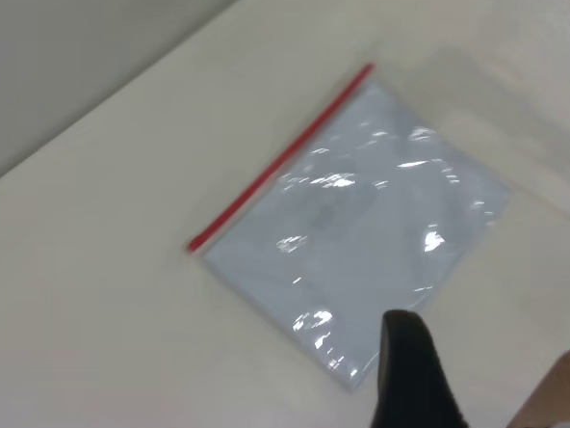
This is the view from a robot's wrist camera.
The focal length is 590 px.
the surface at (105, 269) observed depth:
64 cm.
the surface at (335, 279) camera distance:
65 cm.
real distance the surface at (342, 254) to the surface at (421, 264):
9 cm.
